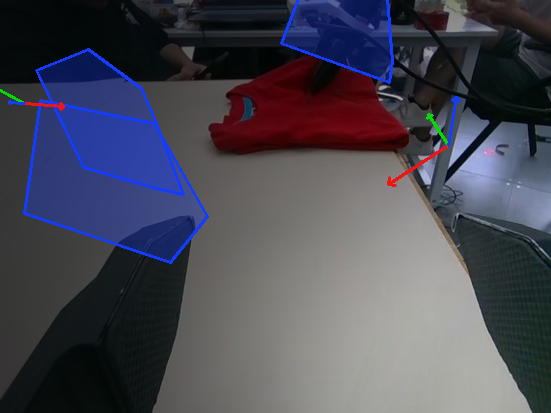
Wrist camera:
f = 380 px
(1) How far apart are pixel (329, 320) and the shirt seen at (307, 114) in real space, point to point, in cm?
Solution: 30.1 cm
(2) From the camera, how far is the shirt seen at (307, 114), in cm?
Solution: 46.2 cm
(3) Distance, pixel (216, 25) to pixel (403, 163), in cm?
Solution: 78.1 cm
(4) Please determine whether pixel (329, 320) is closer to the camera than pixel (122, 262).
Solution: no
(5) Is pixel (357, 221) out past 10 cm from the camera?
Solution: yes
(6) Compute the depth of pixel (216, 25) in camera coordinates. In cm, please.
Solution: 97.2 cm
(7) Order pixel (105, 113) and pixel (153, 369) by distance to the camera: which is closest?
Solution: pixel (153, 369)
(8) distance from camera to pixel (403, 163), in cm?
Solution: 38.5 cm
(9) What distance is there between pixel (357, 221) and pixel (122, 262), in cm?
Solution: 25.1 cm
